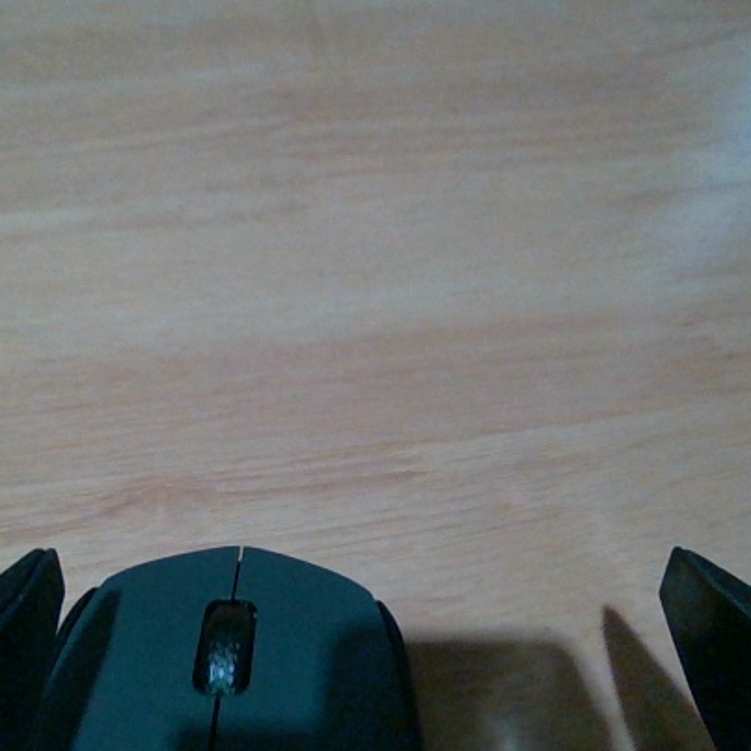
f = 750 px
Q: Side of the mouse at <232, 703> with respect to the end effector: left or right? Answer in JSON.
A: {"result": "left"}
